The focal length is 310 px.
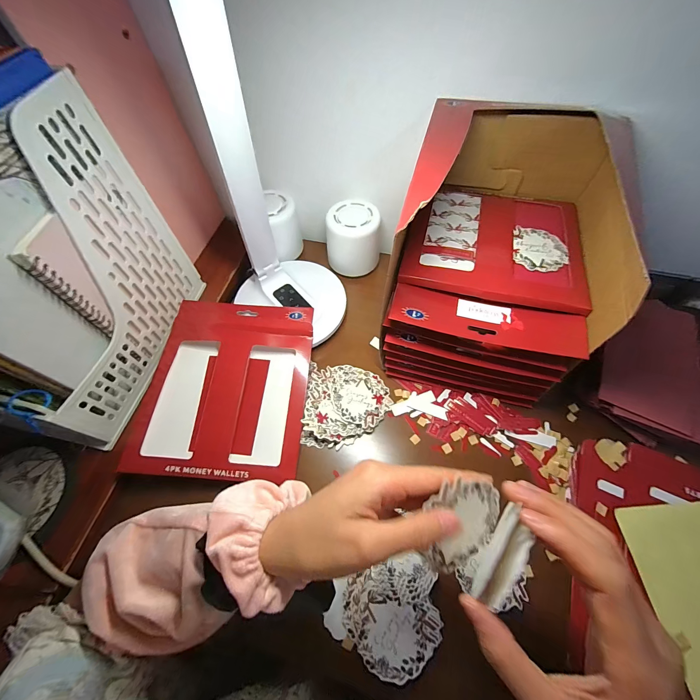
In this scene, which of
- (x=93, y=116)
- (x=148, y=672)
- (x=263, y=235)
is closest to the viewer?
(x=148, y=672)

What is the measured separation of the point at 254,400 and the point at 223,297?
0.648 feet

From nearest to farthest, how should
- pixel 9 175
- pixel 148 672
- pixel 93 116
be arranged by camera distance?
1. pixel 9 175
2. pixel 148 672
3. pixel 93 116

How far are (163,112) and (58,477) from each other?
478 mm

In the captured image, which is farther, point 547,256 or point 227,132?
point 547,256

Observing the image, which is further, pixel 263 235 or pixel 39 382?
pixel 263 235

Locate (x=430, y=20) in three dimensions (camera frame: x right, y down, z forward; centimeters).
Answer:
(10.0, -41.0, 38.3)

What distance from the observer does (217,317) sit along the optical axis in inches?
17.36

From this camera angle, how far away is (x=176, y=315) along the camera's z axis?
430mm

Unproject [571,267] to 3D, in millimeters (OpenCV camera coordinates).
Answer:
(238, -89, 330)

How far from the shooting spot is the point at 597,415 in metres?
0.392

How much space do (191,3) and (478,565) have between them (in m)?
0.526

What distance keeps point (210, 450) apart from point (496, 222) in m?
0.427

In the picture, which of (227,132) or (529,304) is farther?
(529,304)

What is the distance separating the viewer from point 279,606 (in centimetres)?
18.9

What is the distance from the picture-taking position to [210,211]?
0.530m

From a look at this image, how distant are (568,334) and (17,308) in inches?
19.49

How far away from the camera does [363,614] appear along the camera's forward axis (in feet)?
0.945

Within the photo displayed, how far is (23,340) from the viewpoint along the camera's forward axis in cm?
27.0

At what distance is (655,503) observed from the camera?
325 millimetres

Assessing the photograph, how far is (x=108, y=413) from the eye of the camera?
356 millimetres

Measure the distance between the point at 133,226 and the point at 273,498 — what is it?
32.9 centimetres

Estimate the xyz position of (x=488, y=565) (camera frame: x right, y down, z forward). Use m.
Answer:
(0.143, 0.223, 0.318)
